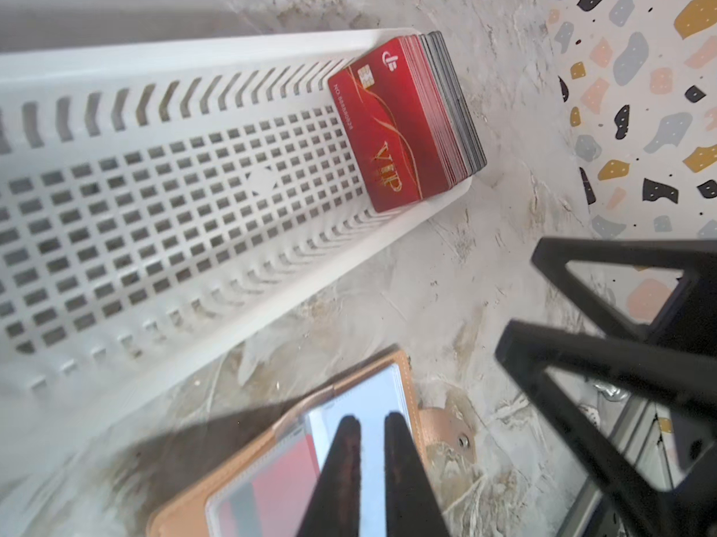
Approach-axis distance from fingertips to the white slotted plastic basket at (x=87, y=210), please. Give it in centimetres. 7.2 centimetres
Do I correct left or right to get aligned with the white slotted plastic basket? Left
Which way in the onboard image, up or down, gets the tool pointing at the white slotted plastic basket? Up
